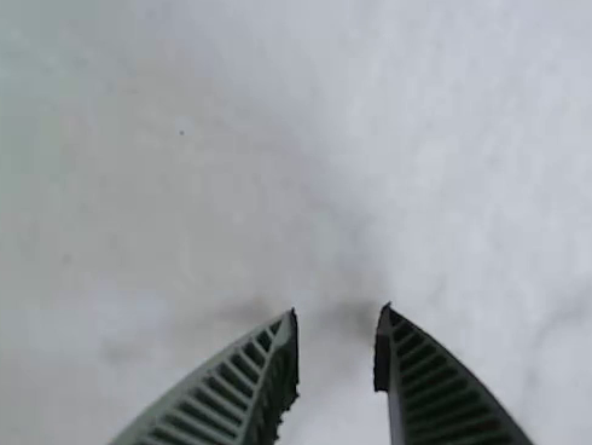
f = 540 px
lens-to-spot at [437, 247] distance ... 4.9 inches
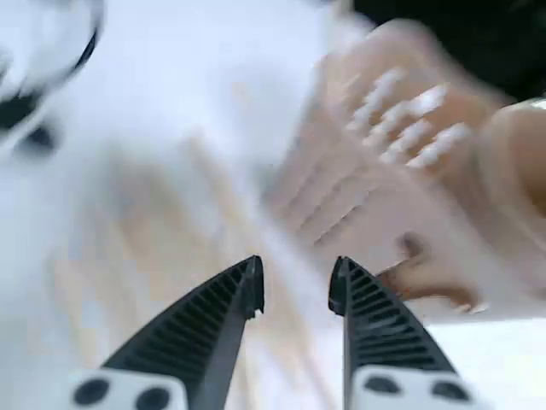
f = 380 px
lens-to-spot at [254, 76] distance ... 16.1 inches
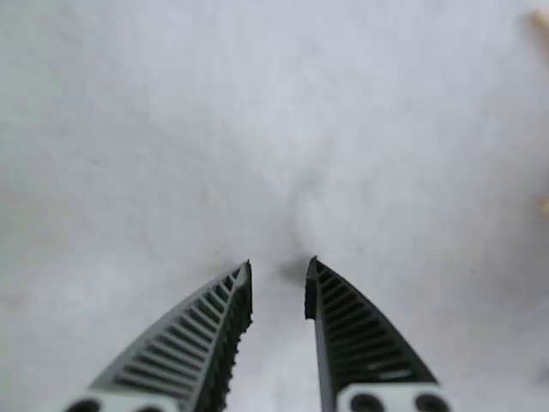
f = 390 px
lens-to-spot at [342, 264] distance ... 5.0 inches
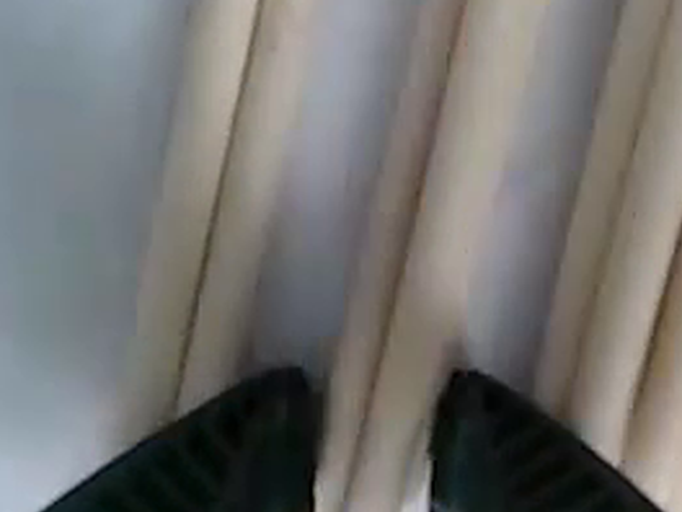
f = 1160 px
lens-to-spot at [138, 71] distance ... 5.1 inches
